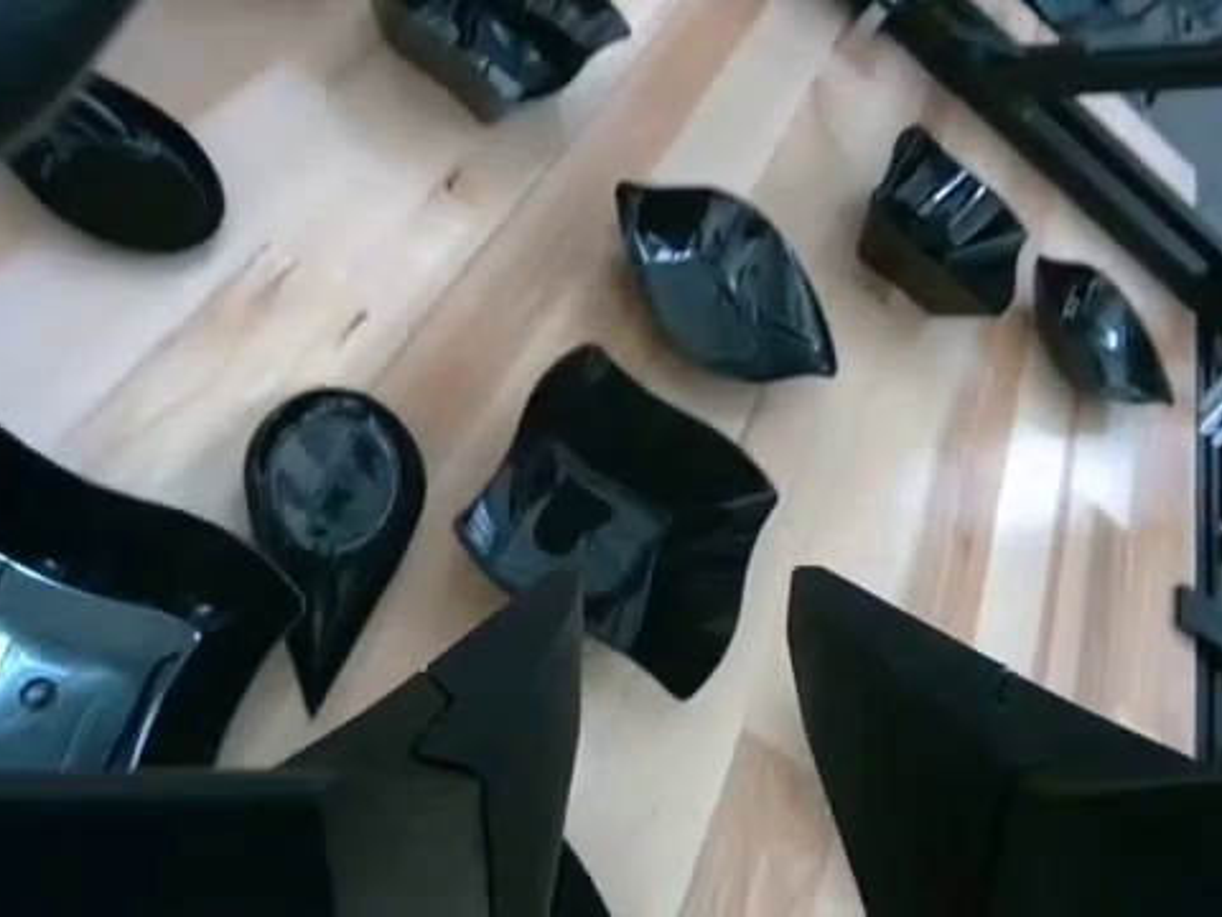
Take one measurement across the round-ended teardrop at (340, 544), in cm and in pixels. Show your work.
Actual span ≈ 4.2 cm
Opposite edges: (277, 564), (415, 521)
Apparent span = √((415 - 277)² + (564 - 521)²) = 145 px
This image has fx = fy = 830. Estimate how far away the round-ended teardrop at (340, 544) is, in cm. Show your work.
Distance from the camera = focal length × actual span / apparent span = 830 × 4.2 / 145 = 24.0 cm
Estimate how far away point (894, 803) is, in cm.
7.6
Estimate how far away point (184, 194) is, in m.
0.25
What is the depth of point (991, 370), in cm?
41.9
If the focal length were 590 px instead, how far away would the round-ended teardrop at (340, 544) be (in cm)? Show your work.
Distance from the camera = focal length × actual span / apparent span = 590 × 4.2 / 145 = 17.1 cm
